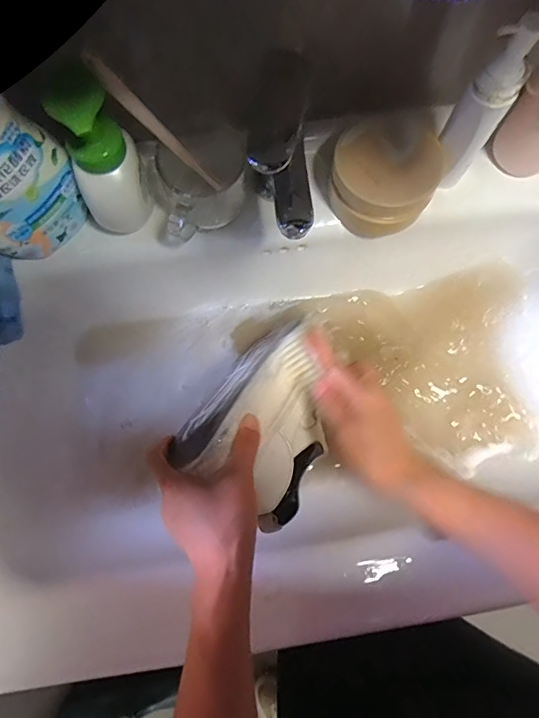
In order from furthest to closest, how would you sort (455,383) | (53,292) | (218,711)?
1. (455,383)
2. (53,292)
3. (218,711)

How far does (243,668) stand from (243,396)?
0.634 ft

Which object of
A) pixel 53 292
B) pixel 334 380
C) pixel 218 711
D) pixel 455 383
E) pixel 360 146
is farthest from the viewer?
pixel 455 383

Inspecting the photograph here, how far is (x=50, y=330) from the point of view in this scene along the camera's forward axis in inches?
20.18

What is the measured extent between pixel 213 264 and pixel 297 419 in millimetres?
231

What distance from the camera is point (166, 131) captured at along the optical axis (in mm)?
407

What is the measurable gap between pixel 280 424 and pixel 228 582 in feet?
0.476

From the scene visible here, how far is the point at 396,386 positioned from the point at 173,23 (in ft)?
1.495

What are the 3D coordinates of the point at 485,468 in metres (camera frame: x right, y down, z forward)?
(0.248, 0.126, 0.535)

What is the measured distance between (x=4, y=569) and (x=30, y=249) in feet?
0.985

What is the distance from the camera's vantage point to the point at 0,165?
14.21 inches

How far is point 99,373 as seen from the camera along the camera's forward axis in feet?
1.757

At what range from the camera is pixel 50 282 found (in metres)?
0.508

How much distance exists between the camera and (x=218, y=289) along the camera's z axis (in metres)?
0.567

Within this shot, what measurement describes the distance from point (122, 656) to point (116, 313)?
34.5cm

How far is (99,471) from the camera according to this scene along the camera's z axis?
0.509m

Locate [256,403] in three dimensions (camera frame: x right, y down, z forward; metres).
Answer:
(-0.011, 0.039, 0.405)

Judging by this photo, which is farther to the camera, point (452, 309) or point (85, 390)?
point (452, 309)

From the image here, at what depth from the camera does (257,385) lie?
41.3cm

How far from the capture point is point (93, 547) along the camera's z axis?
0.467 meters

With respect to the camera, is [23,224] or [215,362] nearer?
[23,224]

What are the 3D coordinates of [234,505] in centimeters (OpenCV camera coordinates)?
(-2.6, 10.9, 34.7)

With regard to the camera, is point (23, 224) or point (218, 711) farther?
point (23, 224)
